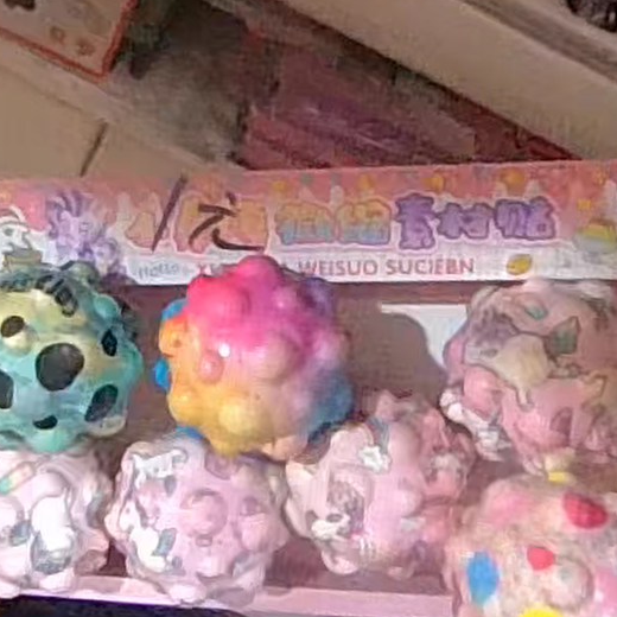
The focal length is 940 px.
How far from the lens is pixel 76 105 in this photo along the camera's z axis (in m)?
0.91

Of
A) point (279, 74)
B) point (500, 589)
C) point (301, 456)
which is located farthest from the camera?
point (279, 74)

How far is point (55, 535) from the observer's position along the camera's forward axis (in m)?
0.32

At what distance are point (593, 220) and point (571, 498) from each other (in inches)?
3.80

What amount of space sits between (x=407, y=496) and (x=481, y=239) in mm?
93

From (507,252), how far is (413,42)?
14.1cm

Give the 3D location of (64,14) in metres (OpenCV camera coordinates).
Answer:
(-0.169, -0.203, 0.644)

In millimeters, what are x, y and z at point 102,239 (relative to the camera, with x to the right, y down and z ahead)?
(-77, -26, 345)

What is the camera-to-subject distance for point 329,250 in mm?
338

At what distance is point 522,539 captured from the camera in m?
0.29

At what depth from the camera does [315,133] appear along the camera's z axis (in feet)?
2.09

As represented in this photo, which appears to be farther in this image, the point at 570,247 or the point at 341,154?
the point at 341,154

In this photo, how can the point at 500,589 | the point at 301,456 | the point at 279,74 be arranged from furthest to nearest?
1. the point at 279,74
2. the point at 301,456
3. the point at 500,589

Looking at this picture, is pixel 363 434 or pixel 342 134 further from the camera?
pixel 342 134

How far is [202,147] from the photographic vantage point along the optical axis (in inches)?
28.61

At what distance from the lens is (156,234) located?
0.34 m

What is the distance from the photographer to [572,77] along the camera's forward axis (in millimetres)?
421

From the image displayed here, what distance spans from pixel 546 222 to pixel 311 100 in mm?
309

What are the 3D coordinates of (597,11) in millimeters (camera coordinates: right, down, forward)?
(120, -125, 415)

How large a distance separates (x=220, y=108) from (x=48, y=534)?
1.486ft

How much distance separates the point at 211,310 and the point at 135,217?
2.54 inches

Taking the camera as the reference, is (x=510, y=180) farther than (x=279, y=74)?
No

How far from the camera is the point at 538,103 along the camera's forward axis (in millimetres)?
431
